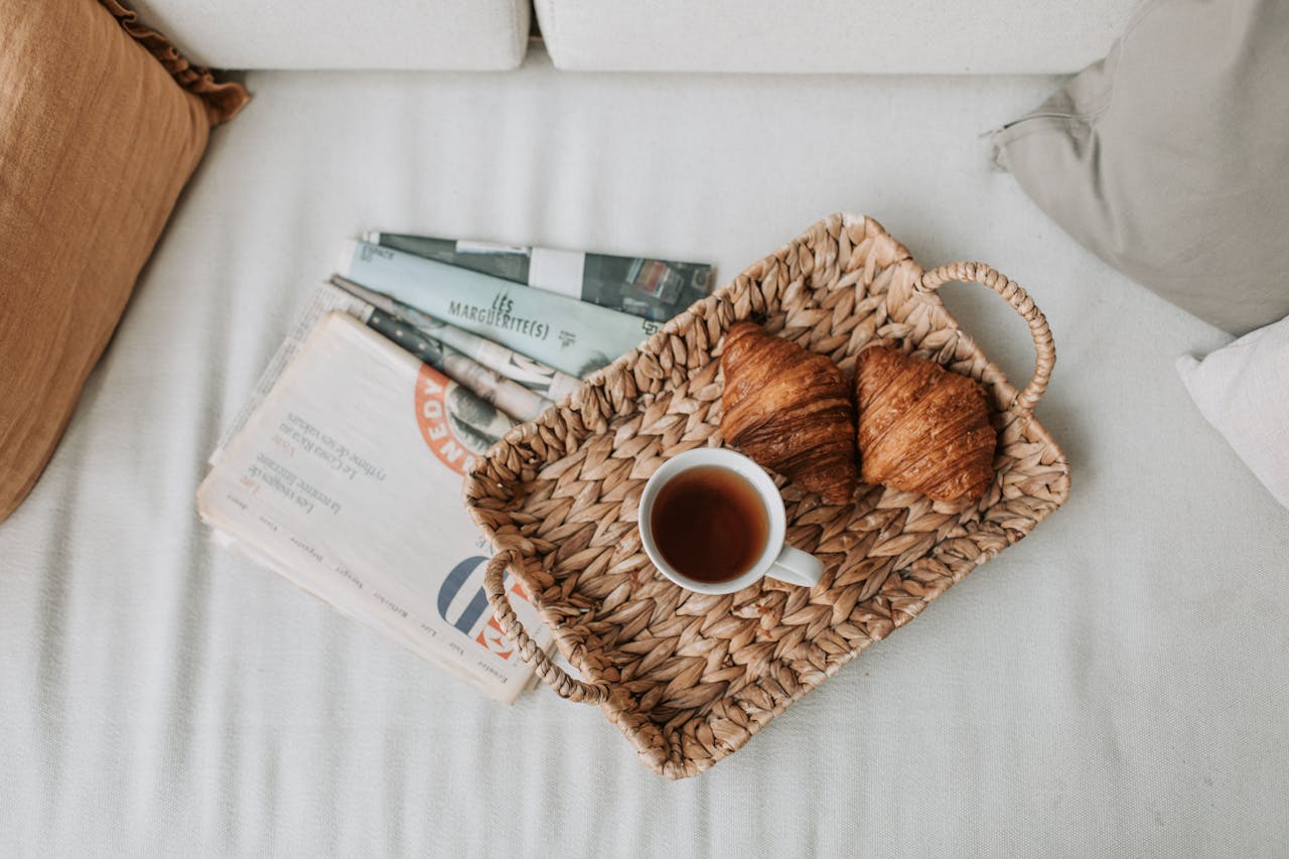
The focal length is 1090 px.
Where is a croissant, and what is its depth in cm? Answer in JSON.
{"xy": [790, 412], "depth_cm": 82.4}
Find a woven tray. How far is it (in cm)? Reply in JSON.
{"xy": [857, 545], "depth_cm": 88.0}
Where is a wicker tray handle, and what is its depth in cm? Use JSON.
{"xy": [1020, 307], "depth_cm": 78.7}
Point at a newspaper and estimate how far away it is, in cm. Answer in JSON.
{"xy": [372, 500], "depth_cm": 93.0}
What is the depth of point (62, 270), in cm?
86.8
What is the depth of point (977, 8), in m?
0.908
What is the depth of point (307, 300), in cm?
98.2
